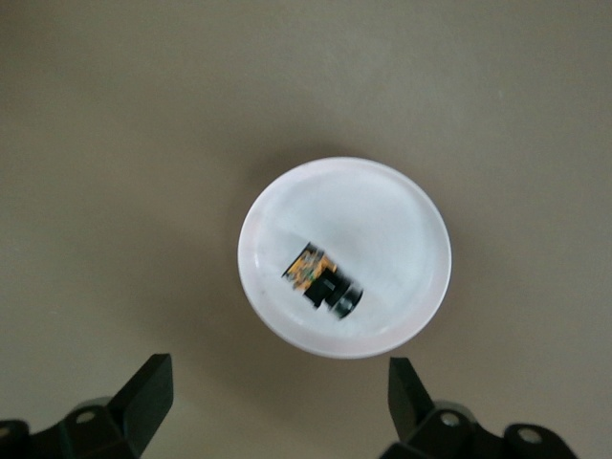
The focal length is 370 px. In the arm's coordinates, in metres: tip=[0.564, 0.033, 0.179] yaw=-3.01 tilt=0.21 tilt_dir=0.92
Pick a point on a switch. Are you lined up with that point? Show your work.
Switch: pixel (323, 278)
Spot straight below the gripper: (322, 247)
Gap right in the picture ≈ 0.002 m
Gap up in the picture ≈ -0.019 m
Picture right, in the arm's axes = (cos(yaw), sin(yaw)) = (cos(-3.01), sin(-3.01)) = (-0.991, -0.131)
Picture up, in the arm's axes = (-sin(yaw), cos(yaw)) = (0.131, -0.991)
Move = gap right × picture right + gap up × picture up = 0.002 × (-0.991, -0.131) + (-0.019) × (0.131, -0.991) = (-0.004, 0.019) m
Goal = tip + move = (0.564, 0.033) + (-0.004, 0.019) = (0.560, 0.052) m
Length of the move = √((-0.004)² + 0.019²) = 0.019 m
Lined up (within 0.02 m)? 0.019 < 0.02, so yes
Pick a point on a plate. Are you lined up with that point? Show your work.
Plate: pixel (382, 210)
Spot straight below the gripper: (322, 247)
Gap right in the picture ≈ 0.051 m
Gap up in the picture ≈ 0.035 m
Picture right, in the arm's axes = (cos(yaw), sin(yaw)) = (cos(-3.01), sin(-3.01)) = (-0.991, -0.131)
Picture up, in the arm's axes = (-sin(yaw), cos(yaw)) = (0.131, -0.991)
Move = gap right × picture right + gap up × picture up = 0.051 × (-0.991, -0.131) + 0.035 × (0.131, -0.991) = (-0.046, -0.041) m
Goal = tip + move = (0.564, 0.033) + (-0.046, -0.041) = (0.518, -0.008) m
Length of the move = √((-0.046)² + (-0.041)²) = 0.062 m
Lined up (within 0.02 m)? 0.062 ≥ 0.02, so no
